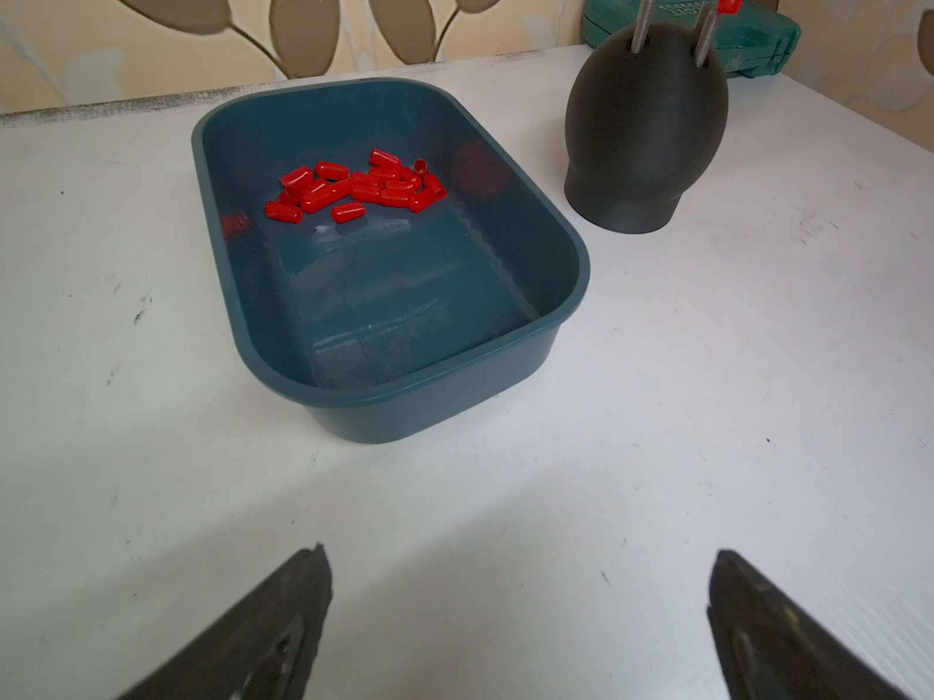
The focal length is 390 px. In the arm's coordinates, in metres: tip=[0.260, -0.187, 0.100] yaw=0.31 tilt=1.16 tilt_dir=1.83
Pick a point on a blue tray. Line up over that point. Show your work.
Blue tray: pixel (393, 314)
Going straight down, the gripper lands at: (494, 622)
Gap right in the image: about -0.071 m
Gap up in the image: about 0.153 m
Image right, in the arm's axes = (cos(yaw), sin(yaw)) = (cos(0.31), sin(0.31)) = (0.952, 0.305)
Image up, in the arm's axes = (-sin(yaw), cos(yaw)) = (-0.305, 0.952)
Move = gap right * image right + gap up * image up = -0.071 * (0.952, 0.305) + 0.153 * (-0.305, 0.952) = (-0.114, 0.124) m
New position = tip + move = (0.260, -0.187) + (-0.114, 0.124) = (0.146, -0.063) m
Length of the move = sqrt((-0.114)^2 + 0.124^2) = 0.168 m
Lined up already (within 0.02 m)? 0.168 >= 0.02, so no
